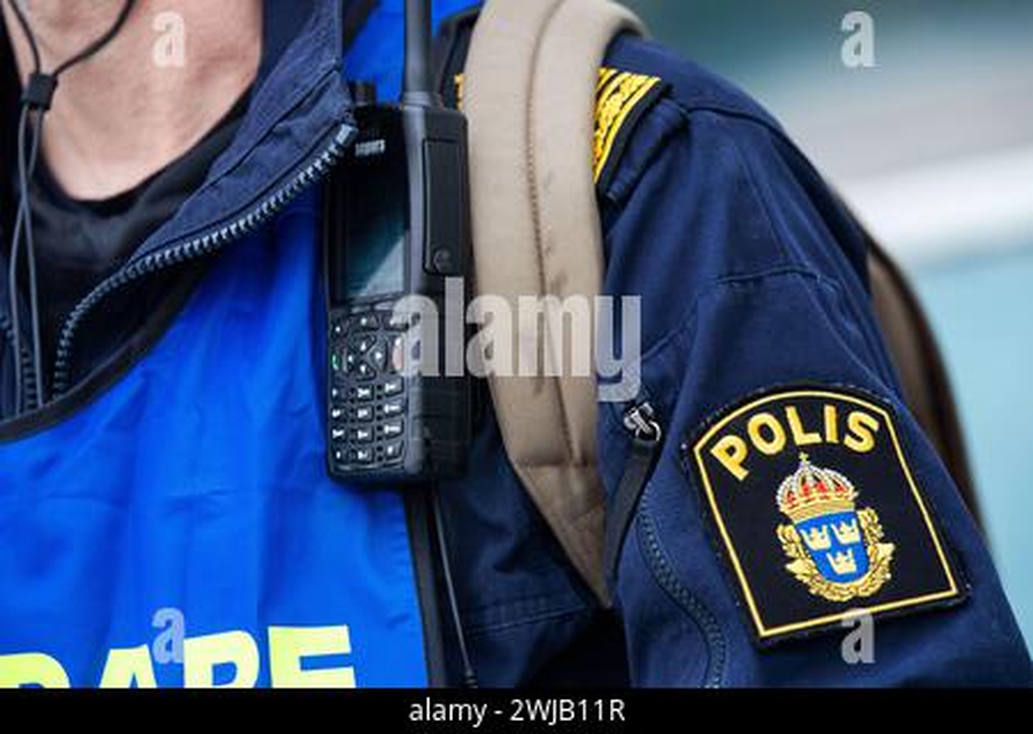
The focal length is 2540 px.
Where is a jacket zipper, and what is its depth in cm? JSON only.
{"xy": [196, 248], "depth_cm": 96.5}
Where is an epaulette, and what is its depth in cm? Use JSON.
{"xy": [609, 113], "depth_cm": 94.8}
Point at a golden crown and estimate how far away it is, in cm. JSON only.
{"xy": [813, 492], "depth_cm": 88.2}
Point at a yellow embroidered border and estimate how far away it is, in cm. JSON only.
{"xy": [910, 480], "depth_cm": 89.1}
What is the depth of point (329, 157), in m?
0.949
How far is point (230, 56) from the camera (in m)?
1.055
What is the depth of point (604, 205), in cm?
94.1
